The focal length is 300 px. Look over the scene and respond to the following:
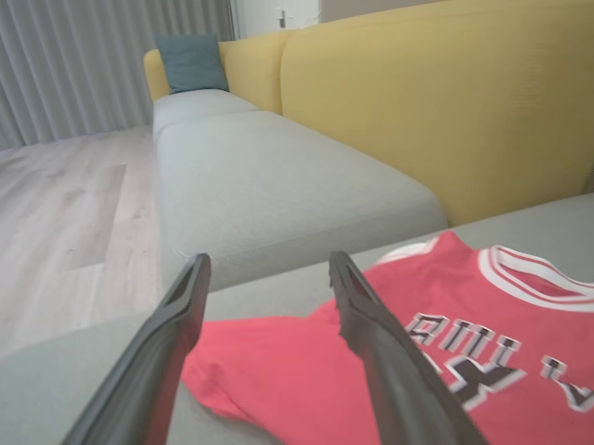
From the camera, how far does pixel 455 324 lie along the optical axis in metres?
0.28

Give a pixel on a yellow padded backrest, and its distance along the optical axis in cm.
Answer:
[460, 110], 60.6 cm

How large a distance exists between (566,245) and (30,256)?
5.031 feet

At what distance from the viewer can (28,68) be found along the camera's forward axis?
2.52 m

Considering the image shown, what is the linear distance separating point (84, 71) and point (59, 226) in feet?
7.47

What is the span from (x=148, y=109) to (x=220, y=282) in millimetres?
3251

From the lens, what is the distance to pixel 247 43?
1.82 metres

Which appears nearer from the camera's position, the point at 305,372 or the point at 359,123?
the point at 305,372

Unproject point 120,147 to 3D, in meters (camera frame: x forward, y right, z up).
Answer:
(2.381, -1.451, 0.625)

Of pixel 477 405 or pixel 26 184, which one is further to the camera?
pixel 26 184

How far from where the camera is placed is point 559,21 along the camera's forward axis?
1.592 feet

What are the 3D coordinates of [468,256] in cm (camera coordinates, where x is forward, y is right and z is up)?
(35.8, 19.4, -3.9)

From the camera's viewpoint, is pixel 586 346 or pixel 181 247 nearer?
pixel 586 346

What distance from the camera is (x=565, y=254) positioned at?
37.3 centimetres

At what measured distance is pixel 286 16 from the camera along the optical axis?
1.92 meters

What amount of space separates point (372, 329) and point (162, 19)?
361.1cm

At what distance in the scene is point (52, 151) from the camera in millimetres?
2463

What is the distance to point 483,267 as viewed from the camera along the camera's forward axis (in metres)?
0.34
